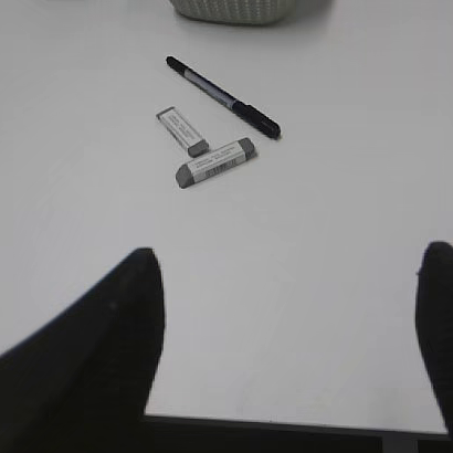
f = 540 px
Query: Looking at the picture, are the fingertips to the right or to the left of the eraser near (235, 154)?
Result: Right.
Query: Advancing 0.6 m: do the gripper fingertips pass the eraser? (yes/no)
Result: Yes.
